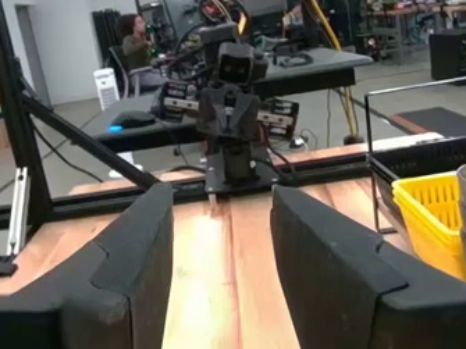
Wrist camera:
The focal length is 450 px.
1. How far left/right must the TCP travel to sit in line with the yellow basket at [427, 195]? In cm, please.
22.1 right
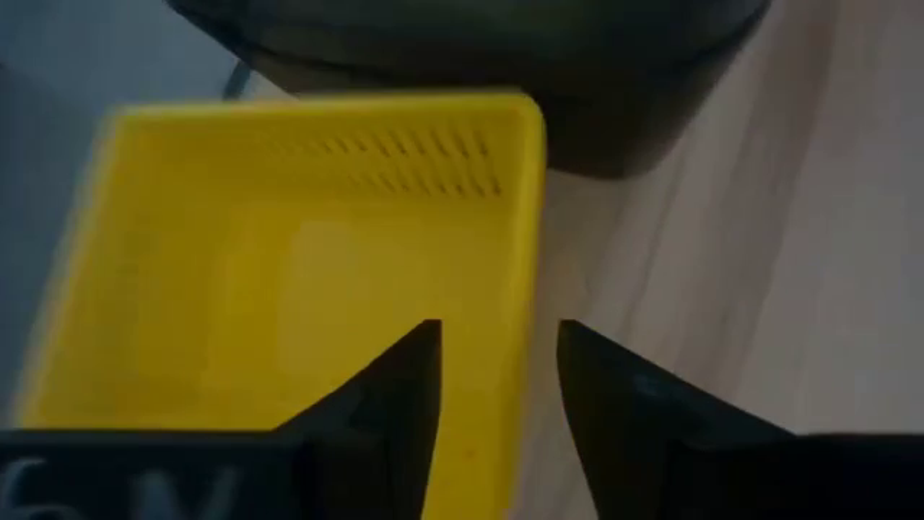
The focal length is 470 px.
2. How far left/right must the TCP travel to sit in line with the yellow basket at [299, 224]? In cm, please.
9.8 left
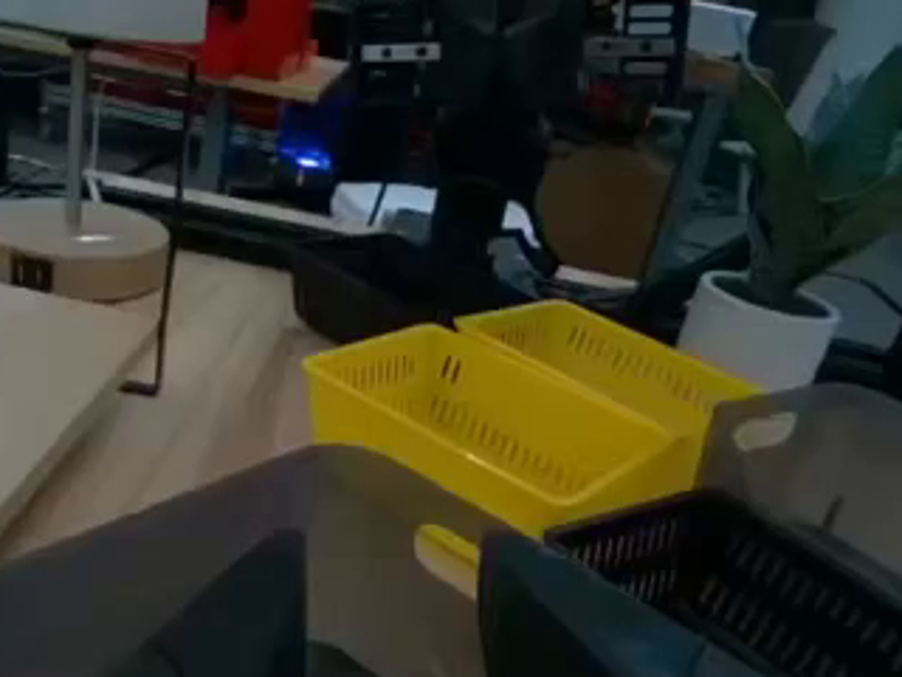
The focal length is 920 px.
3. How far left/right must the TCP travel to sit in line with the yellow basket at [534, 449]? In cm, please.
10.2 right
